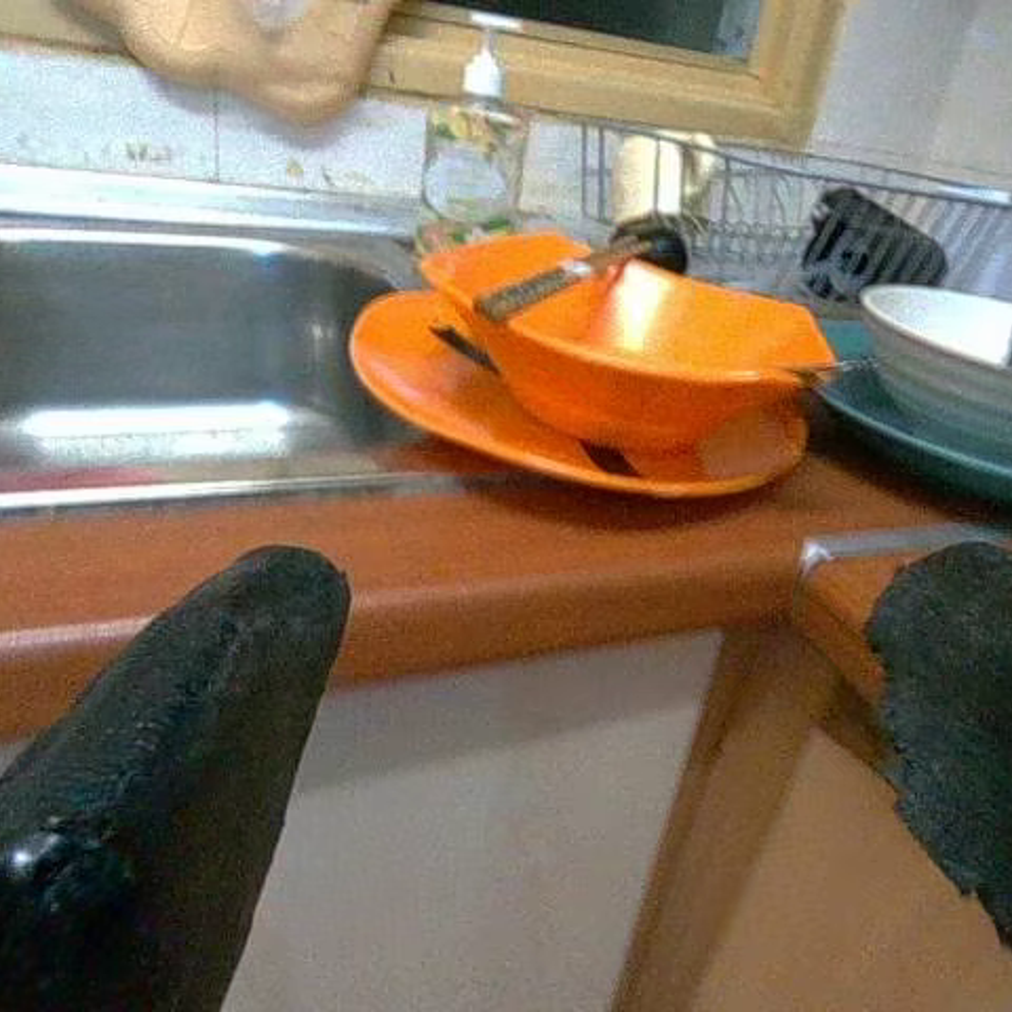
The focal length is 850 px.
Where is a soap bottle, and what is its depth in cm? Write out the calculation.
Position in the image: (475, 135)
Edges: (426, 131), (525, 140)
Size in the image = sqrt((525 - 426)^2 + (140 - 131)^2) = 99 px
Real size: about 7.3 cm
Depth = focal length * real size / size in the image = 850 * 7.3 / 99 = 62.7 cm
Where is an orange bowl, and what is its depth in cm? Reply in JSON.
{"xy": [620, 332], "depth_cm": 45.2}
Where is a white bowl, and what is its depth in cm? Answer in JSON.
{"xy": [962, 395], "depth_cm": 39.3}
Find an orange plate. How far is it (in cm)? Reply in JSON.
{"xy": [422, 380], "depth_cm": 39.4}
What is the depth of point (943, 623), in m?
0.087
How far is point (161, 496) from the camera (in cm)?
29.6
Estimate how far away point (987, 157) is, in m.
0.866
